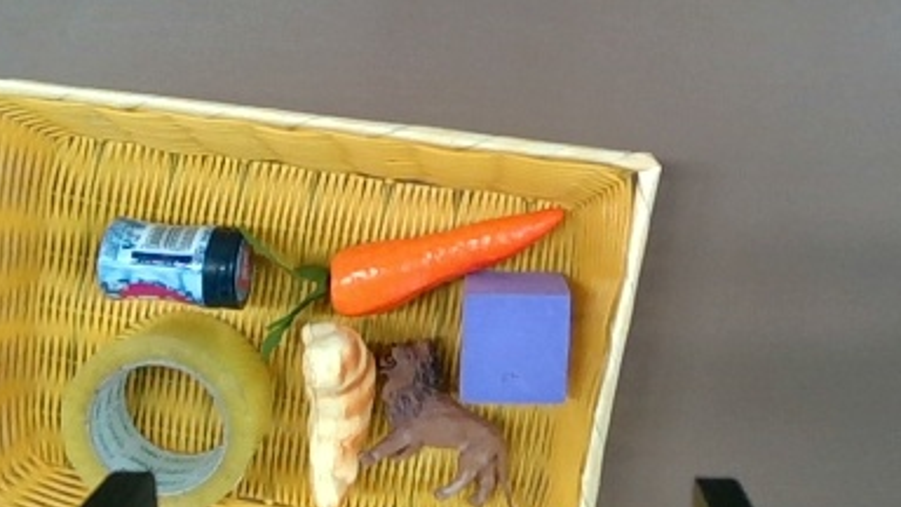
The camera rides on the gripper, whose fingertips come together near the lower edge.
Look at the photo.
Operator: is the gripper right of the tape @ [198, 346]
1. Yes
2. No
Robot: 1.
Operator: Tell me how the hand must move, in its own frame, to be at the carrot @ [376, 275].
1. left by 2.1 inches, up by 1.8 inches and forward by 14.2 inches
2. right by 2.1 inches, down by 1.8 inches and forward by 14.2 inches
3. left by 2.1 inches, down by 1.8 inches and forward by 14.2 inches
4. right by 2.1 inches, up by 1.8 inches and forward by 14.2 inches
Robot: 3.
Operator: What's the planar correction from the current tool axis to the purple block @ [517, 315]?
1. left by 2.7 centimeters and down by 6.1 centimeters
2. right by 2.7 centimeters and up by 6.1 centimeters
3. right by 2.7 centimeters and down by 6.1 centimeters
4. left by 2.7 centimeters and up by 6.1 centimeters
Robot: 3.
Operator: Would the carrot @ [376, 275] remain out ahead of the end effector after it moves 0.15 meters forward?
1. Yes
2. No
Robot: 1.
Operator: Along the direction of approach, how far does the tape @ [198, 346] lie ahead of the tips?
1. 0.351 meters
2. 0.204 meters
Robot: 1.
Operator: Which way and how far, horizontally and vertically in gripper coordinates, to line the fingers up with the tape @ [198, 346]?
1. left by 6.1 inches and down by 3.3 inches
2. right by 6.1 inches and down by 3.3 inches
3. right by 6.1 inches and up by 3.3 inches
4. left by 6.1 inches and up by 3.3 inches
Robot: 1.
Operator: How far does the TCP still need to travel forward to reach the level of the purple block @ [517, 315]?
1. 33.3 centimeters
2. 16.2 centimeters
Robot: 1.
